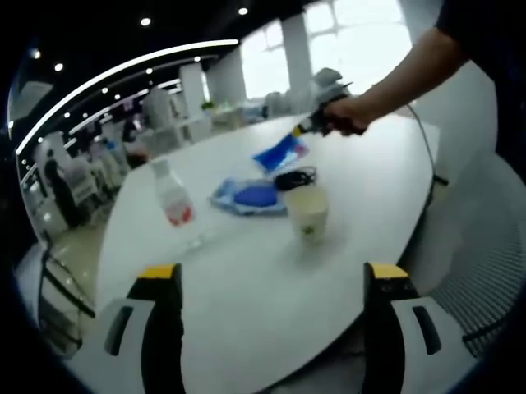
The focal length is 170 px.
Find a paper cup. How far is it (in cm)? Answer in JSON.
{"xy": [306, 201], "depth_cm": 28.4}
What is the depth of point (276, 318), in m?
0.183
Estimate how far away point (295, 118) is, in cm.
125.7
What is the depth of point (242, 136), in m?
0.965
